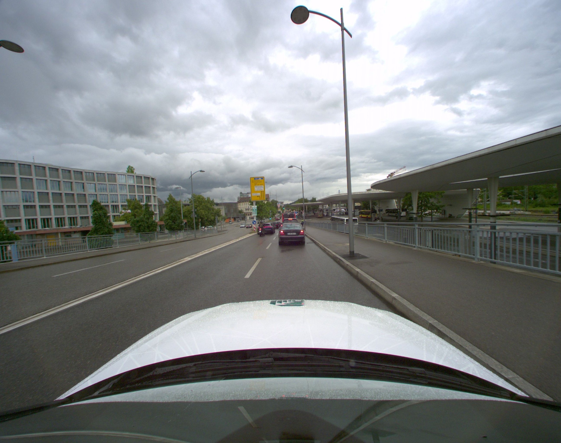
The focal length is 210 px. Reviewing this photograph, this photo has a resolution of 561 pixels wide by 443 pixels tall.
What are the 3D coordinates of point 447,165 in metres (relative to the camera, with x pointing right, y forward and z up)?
(10.05, 12.94, 3.34)

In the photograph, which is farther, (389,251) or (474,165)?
(474,165)

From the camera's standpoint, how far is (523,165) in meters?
10.9

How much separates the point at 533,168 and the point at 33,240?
90.0ft

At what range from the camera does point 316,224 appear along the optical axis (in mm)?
35333

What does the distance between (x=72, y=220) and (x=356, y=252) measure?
8900 centimetres

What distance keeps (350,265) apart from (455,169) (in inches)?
490

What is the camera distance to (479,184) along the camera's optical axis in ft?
83.9

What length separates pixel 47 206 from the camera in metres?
60.2

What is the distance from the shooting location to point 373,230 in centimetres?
1194

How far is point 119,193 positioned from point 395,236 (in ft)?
303

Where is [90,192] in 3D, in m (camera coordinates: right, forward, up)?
(-64.56, 69.70, 9.15)

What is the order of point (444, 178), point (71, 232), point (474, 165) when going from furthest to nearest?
point (71, 232) → point (444, 178) → point (474, 165)

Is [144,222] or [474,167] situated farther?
[144,222]

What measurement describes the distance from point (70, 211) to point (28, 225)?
9.39 m

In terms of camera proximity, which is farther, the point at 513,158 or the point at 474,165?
the point at 474,165

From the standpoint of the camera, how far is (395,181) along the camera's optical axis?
1992cm

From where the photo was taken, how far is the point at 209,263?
7.81 metres

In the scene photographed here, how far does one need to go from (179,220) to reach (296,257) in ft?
77.2

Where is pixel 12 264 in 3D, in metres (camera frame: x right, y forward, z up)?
(-12.26, 9.46, -1.97)

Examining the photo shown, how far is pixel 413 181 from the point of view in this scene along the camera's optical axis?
60.8 feet

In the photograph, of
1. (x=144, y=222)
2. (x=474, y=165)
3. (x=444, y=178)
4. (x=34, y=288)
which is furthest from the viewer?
(x=144, y=222)

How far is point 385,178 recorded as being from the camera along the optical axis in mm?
21191
